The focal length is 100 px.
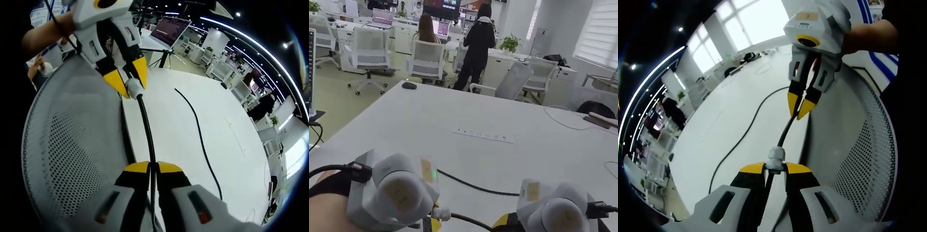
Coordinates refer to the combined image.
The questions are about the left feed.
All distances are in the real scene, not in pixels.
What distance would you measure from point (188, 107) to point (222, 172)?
0.337m

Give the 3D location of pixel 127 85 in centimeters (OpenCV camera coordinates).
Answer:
(-3.6, -4.3, 13.1)

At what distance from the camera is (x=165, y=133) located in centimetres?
34.5

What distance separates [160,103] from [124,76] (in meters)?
0.232

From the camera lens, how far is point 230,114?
0.596 m

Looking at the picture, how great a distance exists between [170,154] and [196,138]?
0.138m

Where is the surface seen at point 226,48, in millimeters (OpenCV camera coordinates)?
(4345, -4168, 3956)

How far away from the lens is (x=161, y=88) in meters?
0.491

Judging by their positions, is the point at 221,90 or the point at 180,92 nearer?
the point at 180,92

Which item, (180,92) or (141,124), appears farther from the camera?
(180,92)

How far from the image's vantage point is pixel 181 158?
0.303 meters

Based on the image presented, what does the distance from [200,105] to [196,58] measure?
4.163 m

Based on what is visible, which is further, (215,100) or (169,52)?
(215,100)

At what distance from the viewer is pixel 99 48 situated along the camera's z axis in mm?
93

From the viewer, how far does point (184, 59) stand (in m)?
3.738

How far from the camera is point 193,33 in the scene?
420.5 centimetres

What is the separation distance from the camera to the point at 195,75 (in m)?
0.774

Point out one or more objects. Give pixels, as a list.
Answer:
- cable [146,128]
